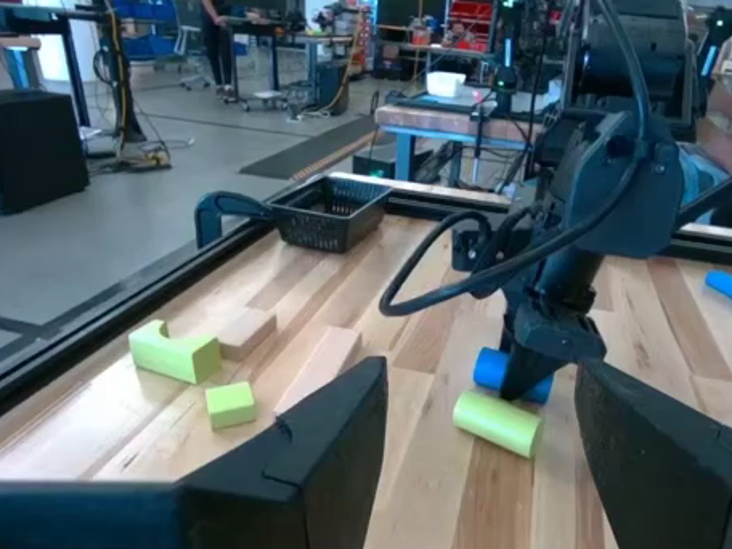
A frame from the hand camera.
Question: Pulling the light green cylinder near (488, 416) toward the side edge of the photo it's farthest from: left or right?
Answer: Left.

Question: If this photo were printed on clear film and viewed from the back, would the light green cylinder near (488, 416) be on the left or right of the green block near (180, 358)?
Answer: Left.

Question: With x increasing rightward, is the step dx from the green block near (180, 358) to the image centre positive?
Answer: Yes.

